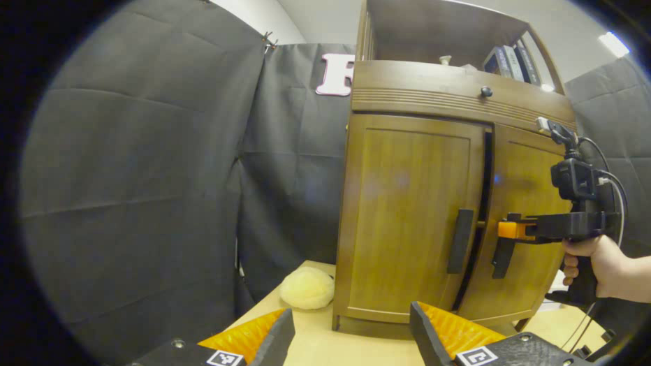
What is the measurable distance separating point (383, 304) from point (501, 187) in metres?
0.302

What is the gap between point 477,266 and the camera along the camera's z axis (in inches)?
11.11

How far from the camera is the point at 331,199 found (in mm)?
850

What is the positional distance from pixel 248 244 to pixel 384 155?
33.41 inches

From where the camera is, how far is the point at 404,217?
312 millimetres

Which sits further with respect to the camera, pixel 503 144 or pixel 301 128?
pixel 301 128

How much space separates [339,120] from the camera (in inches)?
33.11

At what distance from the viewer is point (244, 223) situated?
939 mm

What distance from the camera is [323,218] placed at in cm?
86.0

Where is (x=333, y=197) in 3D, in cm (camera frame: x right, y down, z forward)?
(3.0, 6.2, 84.8)

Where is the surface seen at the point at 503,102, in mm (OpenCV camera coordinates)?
(277, -156, 251)

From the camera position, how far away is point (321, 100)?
33.66 inches

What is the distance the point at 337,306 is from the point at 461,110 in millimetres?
437

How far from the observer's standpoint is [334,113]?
84.5 centimetres

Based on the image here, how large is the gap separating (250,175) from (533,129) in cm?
94.6

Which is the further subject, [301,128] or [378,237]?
[301,128]
